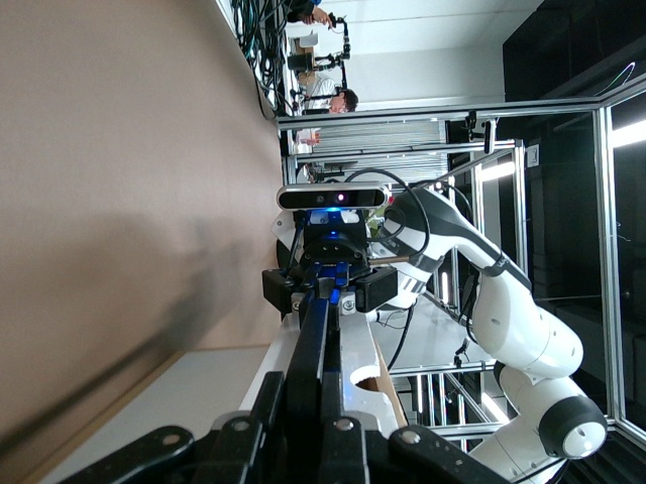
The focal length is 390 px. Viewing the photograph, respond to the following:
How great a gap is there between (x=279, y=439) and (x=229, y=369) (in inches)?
9.40

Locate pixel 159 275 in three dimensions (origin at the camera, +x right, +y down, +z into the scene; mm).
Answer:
(-165, 29, 387)

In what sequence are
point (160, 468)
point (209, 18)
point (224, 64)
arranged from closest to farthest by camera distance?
point (160, 468), point (209, 18), point (224, 64)

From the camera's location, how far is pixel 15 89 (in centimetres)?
22.1

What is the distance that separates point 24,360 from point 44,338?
0.018 metres

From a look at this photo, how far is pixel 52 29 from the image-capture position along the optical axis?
0.255m

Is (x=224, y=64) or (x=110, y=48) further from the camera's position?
(x=224, y=64)

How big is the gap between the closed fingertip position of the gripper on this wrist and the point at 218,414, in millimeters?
137

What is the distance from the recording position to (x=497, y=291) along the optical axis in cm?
59.6

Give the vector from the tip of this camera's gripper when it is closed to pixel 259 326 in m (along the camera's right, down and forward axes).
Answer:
(-0.134, 0.113, 0.691)

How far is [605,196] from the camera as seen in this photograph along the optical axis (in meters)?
1.447

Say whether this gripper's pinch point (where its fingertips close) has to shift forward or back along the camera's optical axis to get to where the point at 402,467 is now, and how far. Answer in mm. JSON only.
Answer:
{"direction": "back", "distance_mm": 60}

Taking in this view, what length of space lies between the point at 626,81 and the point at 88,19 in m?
1.638

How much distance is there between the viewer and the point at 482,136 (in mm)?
1347

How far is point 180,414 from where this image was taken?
10.82 inches

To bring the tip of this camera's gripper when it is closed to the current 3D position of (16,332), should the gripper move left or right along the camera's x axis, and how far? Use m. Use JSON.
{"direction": "left", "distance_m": 0.157}

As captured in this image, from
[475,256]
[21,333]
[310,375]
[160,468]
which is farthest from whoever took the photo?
[475,256]

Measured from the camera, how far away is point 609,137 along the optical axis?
142.7 centimetres

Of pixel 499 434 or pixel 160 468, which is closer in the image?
pixel 160 468

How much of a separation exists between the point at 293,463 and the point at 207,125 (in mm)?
534

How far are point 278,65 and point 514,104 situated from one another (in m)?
0.813

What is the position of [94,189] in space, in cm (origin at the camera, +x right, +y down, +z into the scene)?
(-17.2, -4.2, 28.8)

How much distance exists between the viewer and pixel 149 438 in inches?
4.30

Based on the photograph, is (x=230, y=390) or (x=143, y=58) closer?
(x=230, y=390)

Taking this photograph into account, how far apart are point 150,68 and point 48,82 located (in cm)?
16.9

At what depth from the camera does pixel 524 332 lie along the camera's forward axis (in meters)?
0.583

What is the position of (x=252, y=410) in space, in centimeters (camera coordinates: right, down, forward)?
(-2.4, 5.4, 12.9)
